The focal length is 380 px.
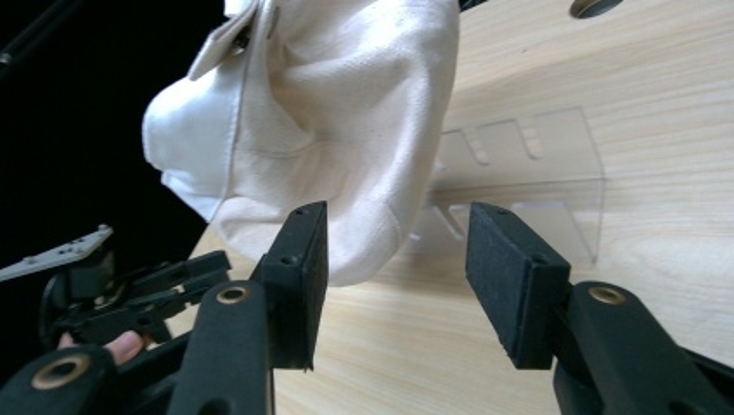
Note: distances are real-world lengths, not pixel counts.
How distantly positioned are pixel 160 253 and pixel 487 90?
1.132 meters

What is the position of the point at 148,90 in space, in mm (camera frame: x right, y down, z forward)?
(-665, -355, 1139)

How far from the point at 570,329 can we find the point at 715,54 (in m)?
0.291

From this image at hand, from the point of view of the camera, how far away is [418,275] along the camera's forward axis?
300 millimetres

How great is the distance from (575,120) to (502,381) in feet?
0.518

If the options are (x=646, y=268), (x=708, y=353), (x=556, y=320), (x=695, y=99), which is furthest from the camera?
(x=695, y=99)

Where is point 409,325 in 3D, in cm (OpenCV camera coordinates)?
(3.2, 8.9, 28.0)

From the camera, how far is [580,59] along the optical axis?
1.035ft

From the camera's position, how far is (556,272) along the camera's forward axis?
0.070 m

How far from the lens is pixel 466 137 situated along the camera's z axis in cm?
27.8

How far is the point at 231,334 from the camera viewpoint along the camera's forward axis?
5.7 cm

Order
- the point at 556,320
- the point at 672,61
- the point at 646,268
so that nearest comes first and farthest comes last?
the point at 556,320, the point at 646,268, the point at 672,61

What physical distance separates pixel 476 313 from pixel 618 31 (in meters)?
0.259

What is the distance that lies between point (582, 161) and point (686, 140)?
0.192ft

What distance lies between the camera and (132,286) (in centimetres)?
35.5

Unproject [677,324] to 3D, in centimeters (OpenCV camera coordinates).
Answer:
(15.4, 5.8, 18.5)

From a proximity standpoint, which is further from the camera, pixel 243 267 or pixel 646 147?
pixel 243 267

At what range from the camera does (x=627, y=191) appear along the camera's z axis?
0.234 metres

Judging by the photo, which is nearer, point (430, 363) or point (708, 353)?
point (708, 353)

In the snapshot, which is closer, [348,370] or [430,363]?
[430,363]

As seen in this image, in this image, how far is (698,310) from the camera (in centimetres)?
18.3

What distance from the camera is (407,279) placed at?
30.5 cm

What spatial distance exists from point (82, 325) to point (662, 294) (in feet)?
1.326
